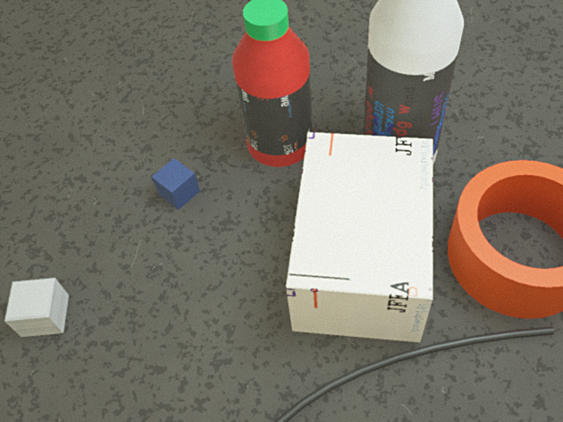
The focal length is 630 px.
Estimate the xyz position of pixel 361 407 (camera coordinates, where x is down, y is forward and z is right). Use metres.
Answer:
(0.127, 0.404, 0.052)

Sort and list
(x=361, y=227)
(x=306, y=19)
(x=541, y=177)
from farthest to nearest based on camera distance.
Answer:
1. (x=306, y=19)
2. (x=541, y=177)
3. (x=361, y=227)

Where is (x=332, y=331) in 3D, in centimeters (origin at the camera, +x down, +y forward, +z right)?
(8.3, 42.8, 3.5)

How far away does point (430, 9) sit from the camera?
37.8cm

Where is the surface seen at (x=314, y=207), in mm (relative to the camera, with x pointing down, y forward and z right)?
(-2, 411, 22)

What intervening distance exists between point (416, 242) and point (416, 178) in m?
0.051

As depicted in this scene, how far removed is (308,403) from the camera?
0.404 m

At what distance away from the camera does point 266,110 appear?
463 mm

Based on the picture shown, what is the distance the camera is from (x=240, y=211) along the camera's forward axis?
1.629 feet

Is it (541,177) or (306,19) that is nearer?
(541,177)

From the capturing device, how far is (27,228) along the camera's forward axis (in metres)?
0.503

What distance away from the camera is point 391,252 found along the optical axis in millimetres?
388

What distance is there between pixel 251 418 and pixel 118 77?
1.135 feet

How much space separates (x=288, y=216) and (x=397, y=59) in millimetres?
152

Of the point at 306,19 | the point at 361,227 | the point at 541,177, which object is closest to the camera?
the point at 361,227

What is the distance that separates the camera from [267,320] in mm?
443

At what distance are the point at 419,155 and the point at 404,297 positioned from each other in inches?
4.29

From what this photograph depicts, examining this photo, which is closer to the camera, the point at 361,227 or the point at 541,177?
the point at 361,227

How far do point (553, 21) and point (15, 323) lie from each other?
1.765 feet

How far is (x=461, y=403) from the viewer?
0.400m

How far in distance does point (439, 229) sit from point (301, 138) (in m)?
0.130

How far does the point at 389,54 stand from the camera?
0.403 meters
